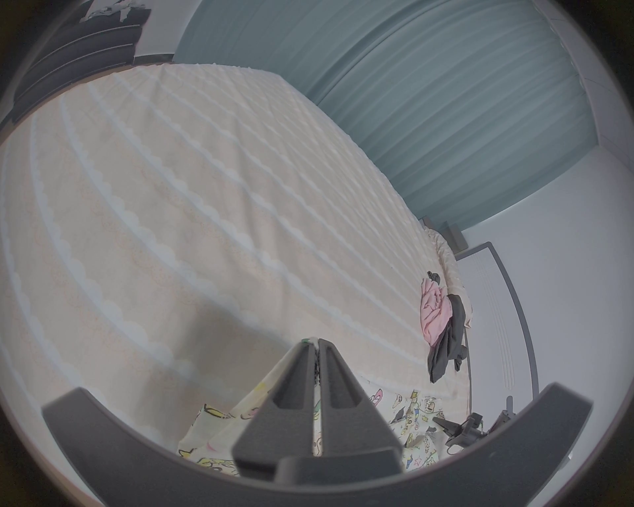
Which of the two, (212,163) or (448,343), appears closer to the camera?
(212,163)

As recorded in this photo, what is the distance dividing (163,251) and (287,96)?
82.1 centimetres

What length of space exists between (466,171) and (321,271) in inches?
62.47

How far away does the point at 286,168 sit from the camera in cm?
33.3

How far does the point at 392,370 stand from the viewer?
0.29 meters

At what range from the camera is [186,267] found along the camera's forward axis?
0.494 feet

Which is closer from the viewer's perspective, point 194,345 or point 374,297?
point 194,345

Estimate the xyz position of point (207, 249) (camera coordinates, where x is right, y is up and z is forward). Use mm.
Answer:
(-123, 4, 174)

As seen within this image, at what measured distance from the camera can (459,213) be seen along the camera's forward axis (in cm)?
134.4

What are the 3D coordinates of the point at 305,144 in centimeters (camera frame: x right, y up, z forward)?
(-3.2, 32.4, 45.5)

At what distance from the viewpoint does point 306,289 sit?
0.24 meters

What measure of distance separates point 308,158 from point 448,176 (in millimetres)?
1347

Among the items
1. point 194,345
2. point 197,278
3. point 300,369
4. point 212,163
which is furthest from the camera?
point 212,163

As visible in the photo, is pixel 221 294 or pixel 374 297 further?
pixel 374 297

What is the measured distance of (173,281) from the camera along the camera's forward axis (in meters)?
0.14

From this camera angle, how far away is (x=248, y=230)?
0.715 feet

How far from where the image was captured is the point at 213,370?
127mm

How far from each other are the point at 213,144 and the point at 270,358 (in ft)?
1.09

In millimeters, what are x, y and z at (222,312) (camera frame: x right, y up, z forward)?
(-97, -62, 158)

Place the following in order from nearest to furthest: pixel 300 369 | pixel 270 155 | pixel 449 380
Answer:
pixel 300 369
pixel 270 155
pixel 449 380

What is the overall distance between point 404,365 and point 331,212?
39.2 cm

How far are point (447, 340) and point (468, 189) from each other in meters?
1.43

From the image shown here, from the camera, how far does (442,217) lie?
142.9 cm
